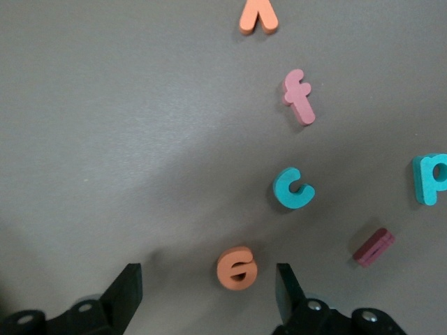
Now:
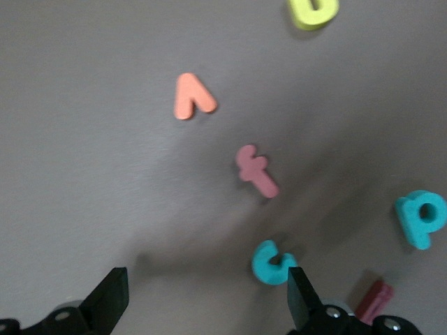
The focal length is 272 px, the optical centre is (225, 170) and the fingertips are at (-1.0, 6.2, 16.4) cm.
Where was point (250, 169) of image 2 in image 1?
[294, 93]
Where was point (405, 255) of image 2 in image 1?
[411, 210]
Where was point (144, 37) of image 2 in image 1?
out of view
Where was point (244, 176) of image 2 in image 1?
[287, 98]
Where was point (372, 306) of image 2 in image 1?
[374, 247]
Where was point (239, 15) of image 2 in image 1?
out of view
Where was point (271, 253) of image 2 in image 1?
[295, 175]
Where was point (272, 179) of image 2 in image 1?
[312, 106]
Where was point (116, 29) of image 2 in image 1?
out of view
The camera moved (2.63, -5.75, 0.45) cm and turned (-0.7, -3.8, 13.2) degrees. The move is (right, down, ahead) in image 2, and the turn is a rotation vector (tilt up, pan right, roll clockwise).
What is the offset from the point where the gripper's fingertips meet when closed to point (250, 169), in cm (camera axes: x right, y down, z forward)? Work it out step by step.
Match in image 1: (294, 93)
Lens distortion: small
Corrected for the turn = (294, 93) rotated by (0.7, 3.8, -13.2) degrees = (293, 72)
Parallax in y = 72 - 169 = -97 px
Pixels from centre = 72 - 170 = -98 px
Depth = (focal length · move down - pixels from centre · move ahead) / parallax = (272 · (-5.75) - (-98) · 0.45) / (-97) = (-1564 - (-44.1)) / (-97) = -1519.9 / (-97) = 15.7 cm
Right of the camera = (x - centre x) · depth / focal length = (250 - 225) · 15.7 / 272 = 1.4 cm
Down from the camera = (y - centre y) · depth / focal length = (169 - 170) · 15.7 / 272 = -0.1 cm
From the fingertips = (right, down, depth) - fingertips = (1.4, -0.1, 15.7) - (-1.0, 6.2, 16.4) = (2.4, -6.3, -0.7) cm
Between the fingers? no
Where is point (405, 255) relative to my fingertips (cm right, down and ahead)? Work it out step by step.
Match in image 1: (411, 210)
Lens distortion: small
Corrected for the turn = (411, 210) rotated by (0.7, 3.8, -13.2) degrees = (443, 161)
Parallax in y = 161 - 255 = -94 px
Pixels from centre = 161 - 170 = -9 px
Depth = (focal length · move down - pixels from centre · move ahead) / parallax = (272 · (-5.75) - (-9) · 0.45) / (-94) = (-1564 - (-4.05)) / (-94) = -1559.95 / (-94) = 16.6 cm
Right of the camera = (x - centre x) · depth / focal length = (405 - 225) · 16.6 / 272 = 11.0 cm
Down from the camera = (y - centre y) · depth / focal length = (255 - 170) · 16.6 / 272 = 5.2 cm
From the fingertips = (right, down, depth) - fingertips = (11.0, 5.2, 16.6) - (-1.0, 6.2, 16.4) = (12.0, -1.0, 0.2) cm
Between the fingers? no
